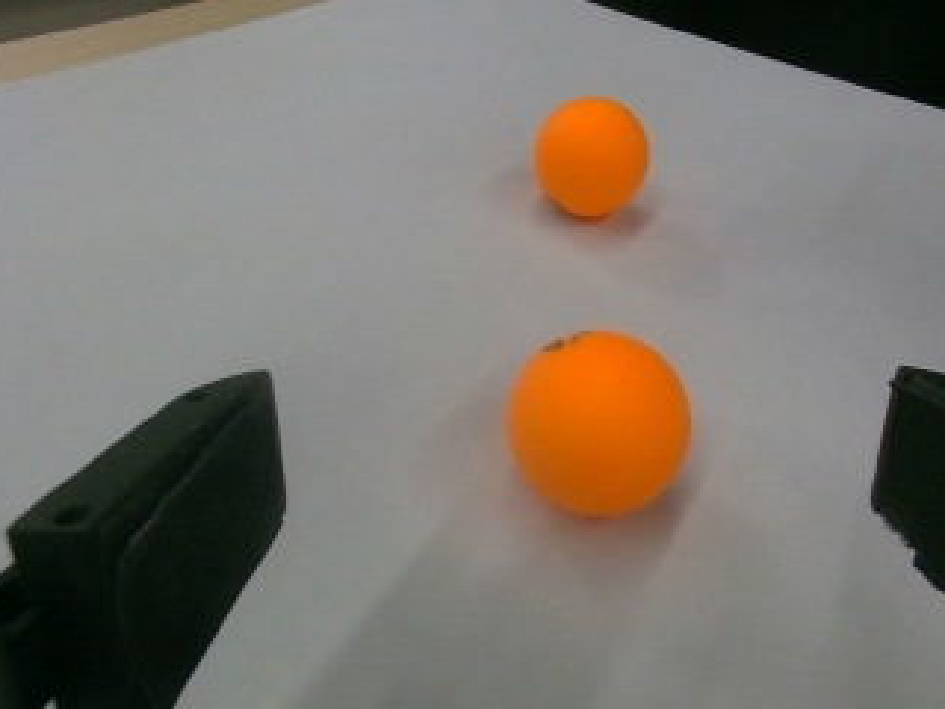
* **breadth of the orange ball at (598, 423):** 0.037 metres.
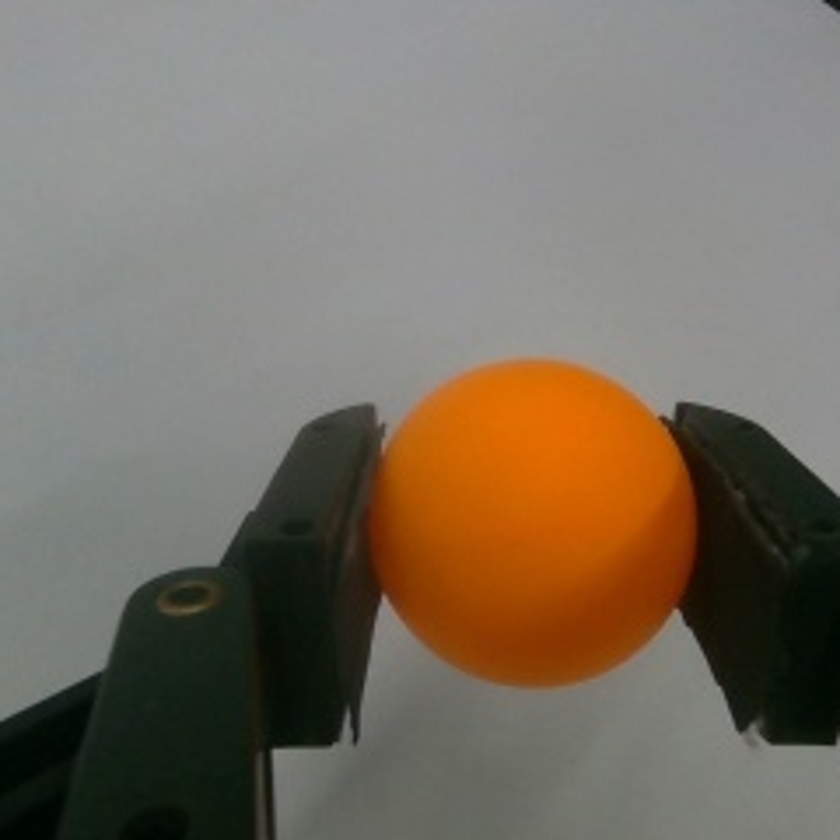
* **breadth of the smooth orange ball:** 0.034 metres.
